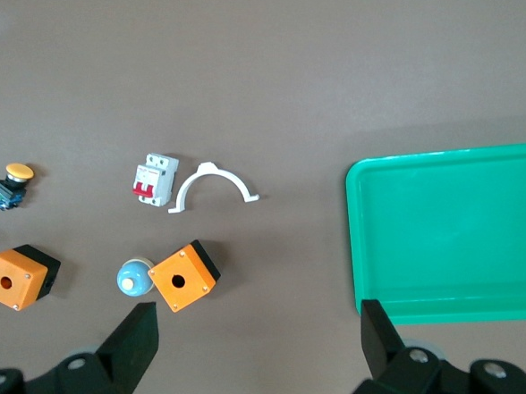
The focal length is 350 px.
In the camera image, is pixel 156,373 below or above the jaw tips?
below

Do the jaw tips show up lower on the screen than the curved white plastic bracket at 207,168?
yes

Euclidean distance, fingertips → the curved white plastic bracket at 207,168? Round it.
42 centimetres

